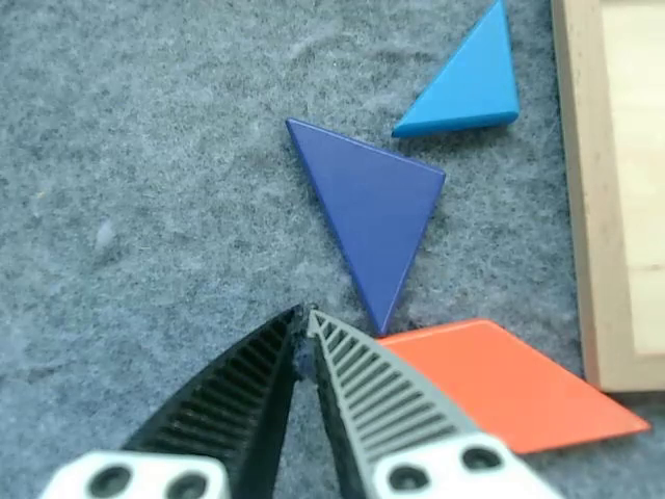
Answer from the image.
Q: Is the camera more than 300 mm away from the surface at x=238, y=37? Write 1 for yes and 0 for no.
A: 0
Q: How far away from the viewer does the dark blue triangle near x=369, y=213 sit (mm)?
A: 126 mm
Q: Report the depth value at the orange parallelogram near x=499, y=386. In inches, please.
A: 4.7 in
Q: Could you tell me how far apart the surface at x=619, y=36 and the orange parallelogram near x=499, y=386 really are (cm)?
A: 10.1 cm
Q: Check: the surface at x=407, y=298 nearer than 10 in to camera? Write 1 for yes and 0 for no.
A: 1
